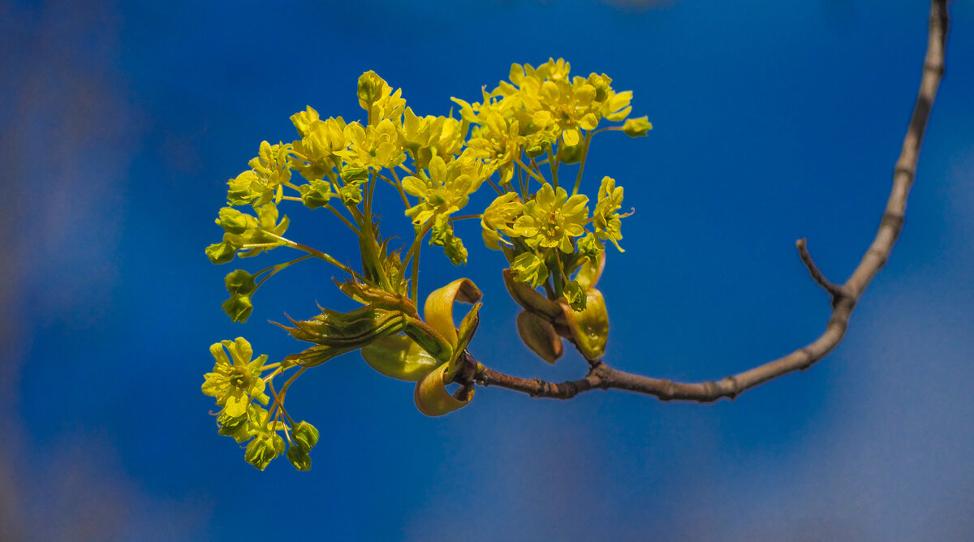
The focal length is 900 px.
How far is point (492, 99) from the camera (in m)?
0.121
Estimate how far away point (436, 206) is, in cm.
10.5
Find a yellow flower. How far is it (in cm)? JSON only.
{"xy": [443, 187], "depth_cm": 10.6}
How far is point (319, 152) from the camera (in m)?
0.105
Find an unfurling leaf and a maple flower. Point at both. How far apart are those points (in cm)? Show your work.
Unfurling leaf: at (399, 358), depth ≈ 11.8 cm
Maple flower: at (234, 376), depth ≈ 10.5 cm
Offset in the image plane ≈ 1.8 cm
Depth offset = 11.8 − 10.5 = 1.3 cm
Total distance = √(offset in the image plane² + depth offset²) = √(1.8² + 1.3²) = 2.2 cm
